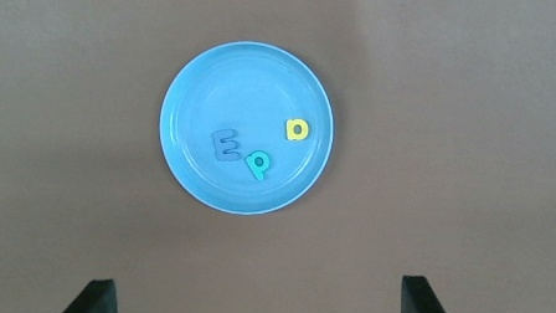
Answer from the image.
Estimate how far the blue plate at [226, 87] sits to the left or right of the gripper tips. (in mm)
66 left
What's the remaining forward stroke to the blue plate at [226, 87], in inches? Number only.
15.8
